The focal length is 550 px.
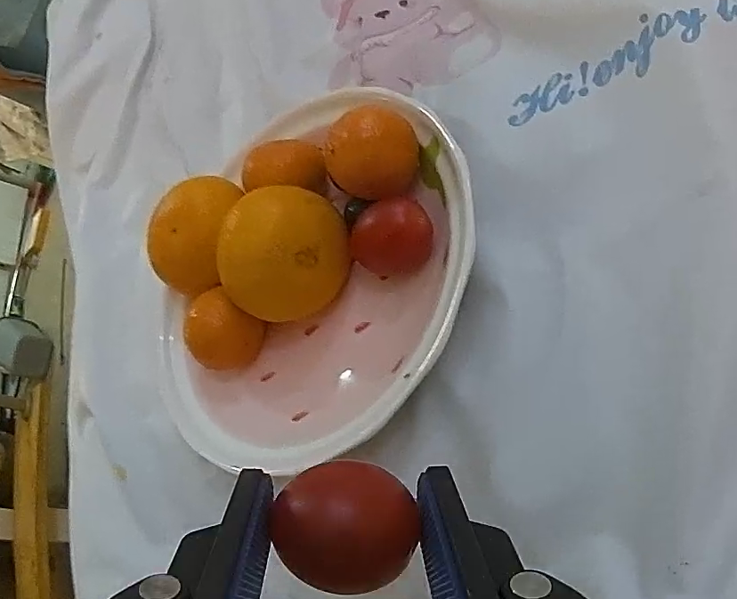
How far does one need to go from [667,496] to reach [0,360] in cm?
210.7

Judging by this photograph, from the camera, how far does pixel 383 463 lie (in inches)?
8.53

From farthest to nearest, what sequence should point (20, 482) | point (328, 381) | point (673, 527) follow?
point (20, 482)
point (328, 381)
point (673, 527)

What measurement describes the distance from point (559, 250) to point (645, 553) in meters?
0.11

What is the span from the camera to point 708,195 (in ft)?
0.52

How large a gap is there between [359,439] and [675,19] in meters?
0.21

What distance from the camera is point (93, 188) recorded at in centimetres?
40.1

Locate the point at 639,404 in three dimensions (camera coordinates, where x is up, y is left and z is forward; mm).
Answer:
(-32, -88, 160)

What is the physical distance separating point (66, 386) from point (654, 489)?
1802 mm

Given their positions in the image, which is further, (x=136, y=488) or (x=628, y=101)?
(x=136, y=488)

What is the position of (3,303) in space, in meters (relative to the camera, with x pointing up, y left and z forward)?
(0.017, 1.668, 2.118)

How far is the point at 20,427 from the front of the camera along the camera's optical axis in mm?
1348

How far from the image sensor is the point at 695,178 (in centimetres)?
16.3

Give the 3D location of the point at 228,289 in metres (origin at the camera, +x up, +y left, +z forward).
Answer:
(0.005, 0.065, 0.250)

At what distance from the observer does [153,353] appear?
0.32 meters

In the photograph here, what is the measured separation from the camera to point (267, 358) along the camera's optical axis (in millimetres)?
280

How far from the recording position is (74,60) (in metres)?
0.46

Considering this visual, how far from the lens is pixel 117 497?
29.8 centimetres

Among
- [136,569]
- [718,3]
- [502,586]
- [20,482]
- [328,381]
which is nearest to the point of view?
[502,586]

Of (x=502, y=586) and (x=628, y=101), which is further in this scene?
(x=628, y=101)

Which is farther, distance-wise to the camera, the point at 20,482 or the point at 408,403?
the point at 20,482

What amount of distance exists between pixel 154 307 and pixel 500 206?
0.23m

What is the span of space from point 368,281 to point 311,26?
0.638 ft
